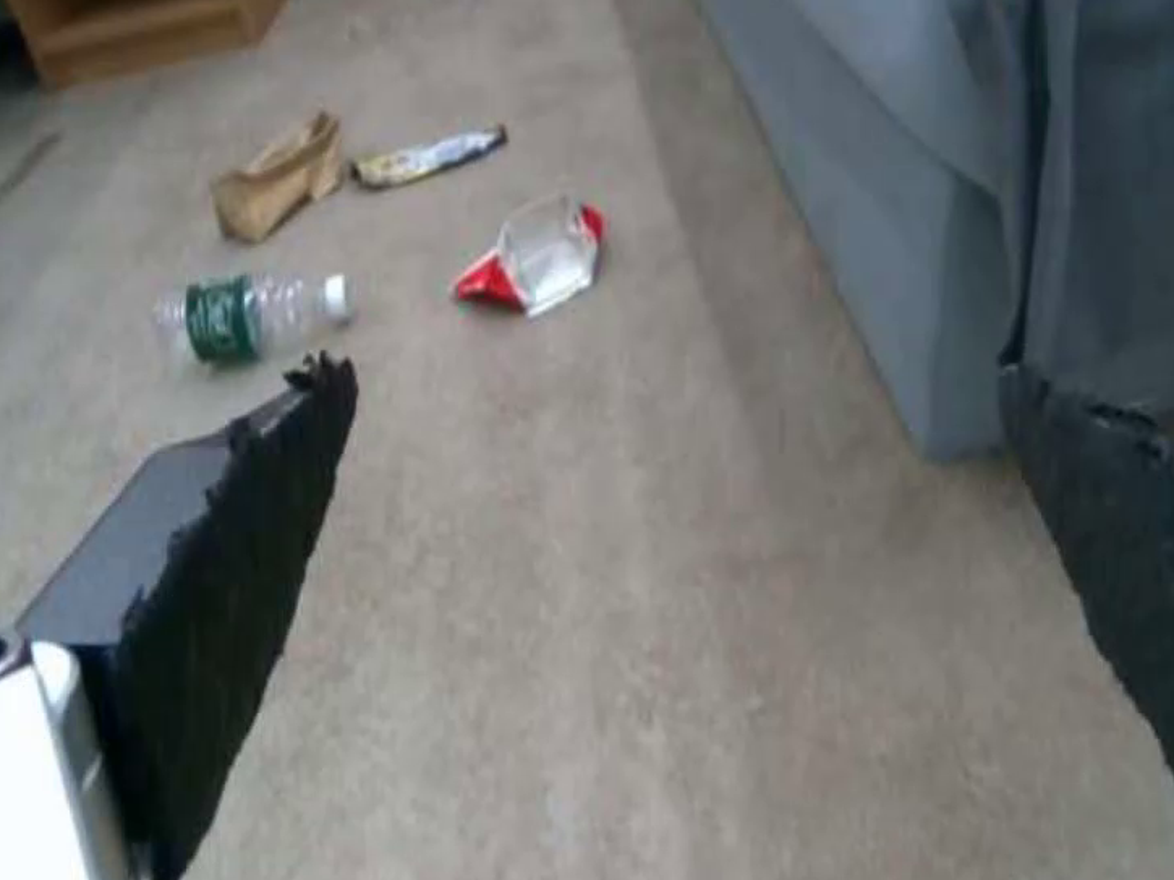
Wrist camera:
Set the gripper width for the green label: how wide is it, in cm? Answer: It's about 5.5cm across.
